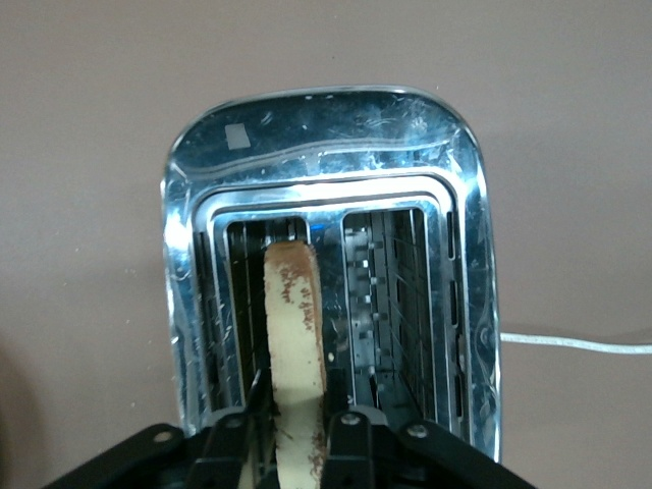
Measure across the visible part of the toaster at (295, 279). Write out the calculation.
Actual span: about 14.7 cm
Opposite edges: (167, 285), (494, 270)
Span in the image = sqrt((494 - 167)^2 + (285 - 270)^2) = 327 px
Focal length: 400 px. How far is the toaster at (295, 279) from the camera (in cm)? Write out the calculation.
Depth = focal length * actual span / span in the image = 400 * 14.7 / 327 = 18.0 cm
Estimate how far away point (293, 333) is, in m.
0.144
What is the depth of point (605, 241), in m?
0.350
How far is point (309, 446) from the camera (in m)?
0.140
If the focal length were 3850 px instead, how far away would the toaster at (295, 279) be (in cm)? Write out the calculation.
Depth = focal length * actual span / span in the image = 3850 * 14.7 / 327 = 173.1 cm
